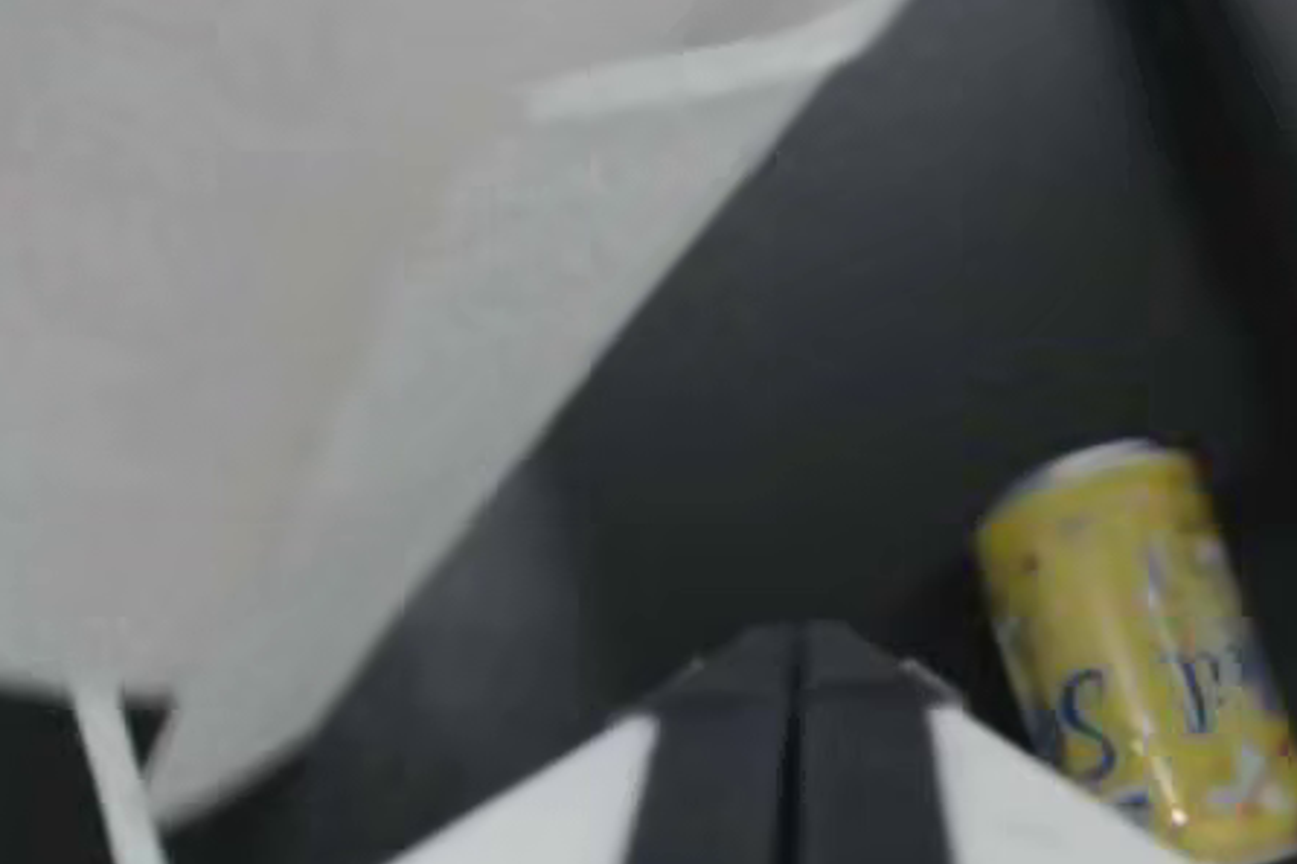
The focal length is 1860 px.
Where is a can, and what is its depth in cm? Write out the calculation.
Pixel: (1135, 664)
Endpoints: (1025, 712), (1251, 628)
Apparent size = √((1251 - 1025)² + (712 - 628)²) = 241 px
Actual size ≈ 6.4 cm
Distance = focal length · actual size / apparent size = 1860 · 6.4 / 241 = 49.4 cm
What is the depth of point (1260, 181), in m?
0.635
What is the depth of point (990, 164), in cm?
59.7
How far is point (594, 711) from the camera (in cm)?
47.5
